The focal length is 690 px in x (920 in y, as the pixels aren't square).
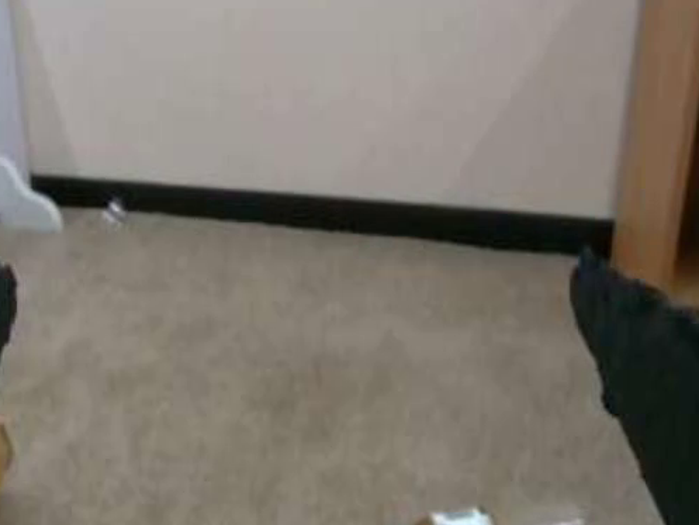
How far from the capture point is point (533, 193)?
1.179 metres

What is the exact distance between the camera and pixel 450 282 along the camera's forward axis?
109.1cm

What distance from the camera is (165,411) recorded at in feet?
2.541

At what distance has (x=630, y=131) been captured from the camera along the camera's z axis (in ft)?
3.548

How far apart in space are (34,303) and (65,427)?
1.010 feet

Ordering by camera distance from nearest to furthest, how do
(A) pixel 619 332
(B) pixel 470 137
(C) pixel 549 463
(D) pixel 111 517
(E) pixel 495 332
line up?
(A) pixel 619 332, (D) pixel 111 517, (C) pixel 549 463, (E) pixel 495 332, (B) pixel 470 137

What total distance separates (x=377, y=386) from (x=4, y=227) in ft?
2.716

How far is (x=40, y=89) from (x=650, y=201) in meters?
1.076

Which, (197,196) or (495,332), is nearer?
(495,332)

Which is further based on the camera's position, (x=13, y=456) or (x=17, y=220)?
(x=17, y=220)

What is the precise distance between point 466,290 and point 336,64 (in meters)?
0.363

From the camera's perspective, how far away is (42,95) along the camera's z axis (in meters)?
1.299

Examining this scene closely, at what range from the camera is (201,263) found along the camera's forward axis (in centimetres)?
111.9

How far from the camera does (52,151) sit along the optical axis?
1.332m

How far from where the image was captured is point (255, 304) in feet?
3.306

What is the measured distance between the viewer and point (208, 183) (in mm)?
1285

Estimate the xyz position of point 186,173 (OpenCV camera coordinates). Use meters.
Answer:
(-0.314, -0.129, 1.288)

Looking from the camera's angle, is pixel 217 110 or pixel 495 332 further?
pixel 217 110

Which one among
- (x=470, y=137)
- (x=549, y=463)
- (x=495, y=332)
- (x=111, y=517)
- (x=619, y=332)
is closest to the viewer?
(x=619, y=332)

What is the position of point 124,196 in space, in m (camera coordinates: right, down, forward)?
(-0.449, -0.101, 1.320)

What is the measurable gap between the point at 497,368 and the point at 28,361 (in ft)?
1.970

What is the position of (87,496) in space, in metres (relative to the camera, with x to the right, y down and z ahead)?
(-0.259, 0.173, 0.646)

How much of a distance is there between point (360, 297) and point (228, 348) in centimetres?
22.8
